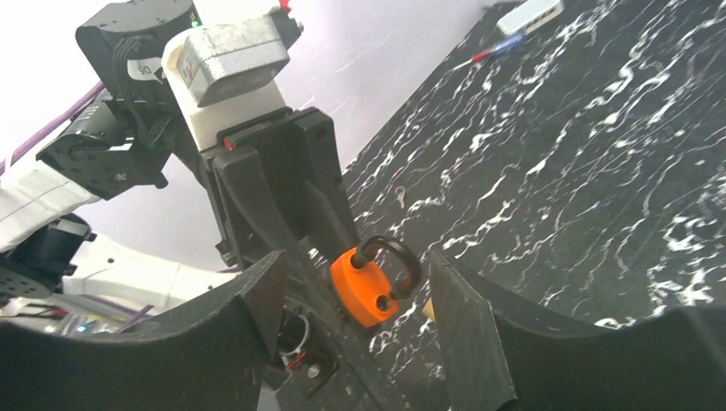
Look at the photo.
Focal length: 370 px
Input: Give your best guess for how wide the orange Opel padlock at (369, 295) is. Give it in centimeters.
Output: 4.1 centimetres
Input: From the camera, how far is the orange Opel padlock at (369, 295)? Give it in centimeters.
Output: 19.7 centimetres
